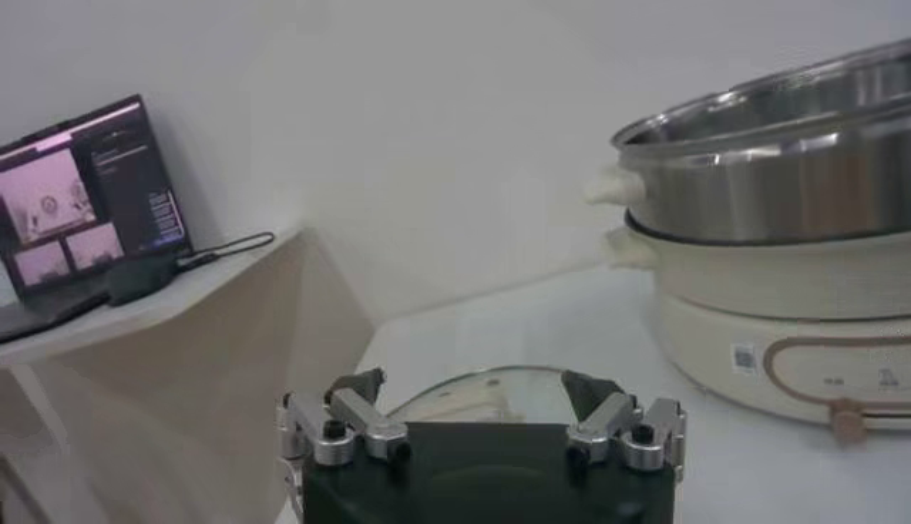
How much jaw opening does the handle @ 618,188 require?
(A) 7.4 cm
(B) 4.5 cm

(B) 4.5 cm

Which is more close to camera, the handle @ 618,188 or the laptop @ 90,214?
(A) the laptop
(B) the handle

(B) the handle

